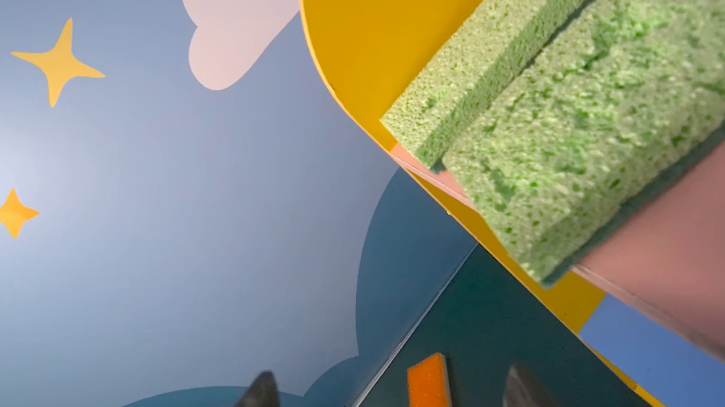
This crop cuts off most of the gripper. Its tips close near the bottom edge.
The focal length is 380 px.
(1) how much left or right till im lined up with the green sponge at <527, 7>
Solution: 0.074 metres right
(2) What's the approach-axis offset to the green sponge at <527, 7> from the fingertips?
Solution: ~0.143 metres
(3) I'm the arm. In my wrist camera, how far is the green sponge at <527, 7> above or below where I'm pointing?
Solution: 0.069 metres up
